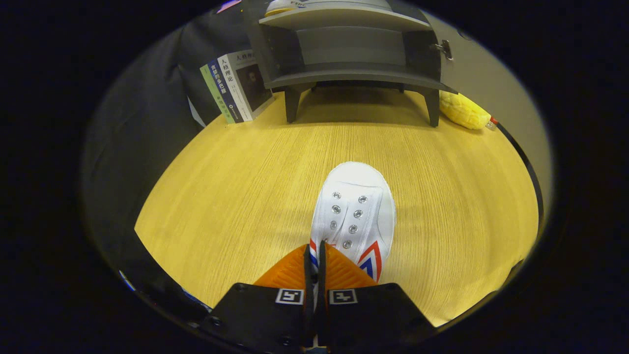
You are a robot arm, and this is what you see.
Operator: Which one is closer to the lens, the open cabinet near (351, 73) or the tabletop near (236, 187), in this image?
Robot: The open cabinet
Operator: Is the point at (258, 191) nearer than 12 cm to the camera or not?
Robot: No
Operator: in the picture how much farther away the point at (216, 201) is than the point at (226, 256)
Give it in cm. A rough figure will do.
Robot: Around 6 cm
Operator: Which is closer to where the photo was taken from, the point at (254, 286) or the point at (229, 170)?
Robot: The point at (254, 286)
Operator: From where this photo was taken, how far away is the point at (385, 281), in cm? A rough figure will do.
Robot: Around 13 cm
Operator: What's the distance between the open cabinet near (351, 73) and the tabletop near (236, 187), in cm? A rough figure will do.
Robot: Around 28 cm
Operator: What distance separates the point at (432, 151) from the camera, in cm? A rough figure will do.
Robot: Around 22 cm
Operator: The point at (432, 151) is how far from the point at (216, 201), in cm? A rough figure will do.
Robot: Around 38 cm
